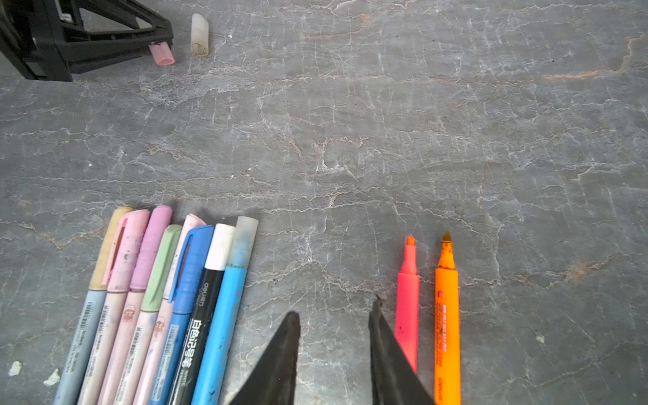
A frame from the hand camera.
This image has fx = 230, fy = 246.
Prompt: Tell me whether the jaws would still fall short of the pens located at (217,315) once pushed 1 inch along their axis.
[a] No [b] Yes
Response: b

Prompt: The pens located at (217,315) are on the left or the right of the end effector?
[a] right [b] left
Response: b

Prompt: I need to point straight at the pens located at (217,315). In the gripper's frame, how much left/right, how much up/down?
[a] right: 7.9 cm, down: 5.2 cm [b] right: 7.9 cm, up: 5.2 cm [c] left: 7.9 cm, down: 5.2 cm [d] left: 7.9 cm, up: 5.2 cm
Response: c

